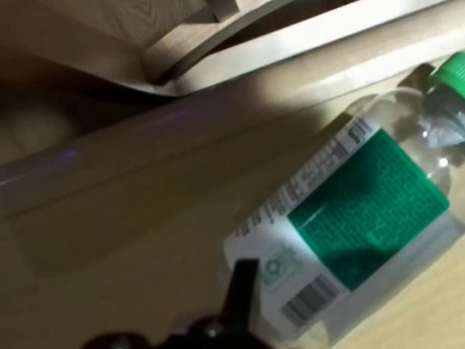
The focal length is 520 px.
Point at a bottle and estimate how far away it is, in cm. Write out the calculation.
Location: (373, 209)
Endpoints: (324, 146), (431, 263)
Apparent size = √((431 - 324)² + (263 - 146)²) = 159 px
True size ≈ 7.4 cm
Depth = focal length × true size / apparent size = 520 × 7.4 / 159 = 24.2 cm
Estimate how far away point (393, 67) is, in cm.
29.1
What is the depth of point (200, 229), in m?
0.309
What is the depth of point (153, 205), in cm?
30.2
